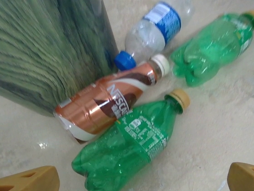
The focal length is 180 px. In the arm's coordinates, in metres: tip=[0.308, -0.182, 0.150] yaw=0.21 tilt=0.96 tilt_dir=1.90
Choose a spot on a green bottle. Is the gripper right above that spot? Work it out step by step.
Green bottle: pixel (129, 145)
Going straight down, the gripper lands at: (158, 188)
Error right in the picture ≈ -0.027 m
Error up in the picture ≈ 0.041 m
Picture right, in the arm's axes = (cos(yaw), sin(yaw)) = (cos(0.21), sin(0.21)) = (0.978, 0.208)
Picture up, in the arm's axes = (-sin(yaw), cos(yaw)) = (-0.208, 0.978)
Move = error right × picture right + error up × picture up = -0.027 × (0.978, 0.208) + 0.041 × (-0.208, 0.978) = (-0.035, 0.034) m
Goal = tip + move = (0.308, -0.182) + (-0.035, 0.034) = (0.273, -0.148) m
Distance to move = √((-0.035)² + 0.034²) = 0.049 m
Lined up (within 0.02 m)? 0.049 ≥ 0.02, so no
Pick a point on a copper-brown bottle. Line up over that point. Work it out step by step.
Copper-brown bottle: pixel (103, 106)
Going straight down, the gripper lands at: (158, 188)
Error right in the picture ≈ -0.058 m
Error up in the picture ≈ 0.084 m
Picture right, in the arm's axes = (cos(yaw), sin(yaw)) = (cos(0.21), sin(0.21)) = (0.978, 0.208)
Picture up, in the arm's axes = (-sin(yaw), cos(yaw)) = (-0.208, 0.978)
Move = error right × picture right + error up × picture up = -0.058 × (0.978, 0.208) + 0.084 × (-0.208, 0.978) = (-0.074, 0.070) m
Goal = tip + move = (0.308, -0.182) + (-0.074, 0.070) = (0.234, -0.112) m
Distance to move = √((-0.074)² + 0.070²) = 0.102 m
Already lined up (within 0.02 m)? 0.102 ≥ 0.02, so no
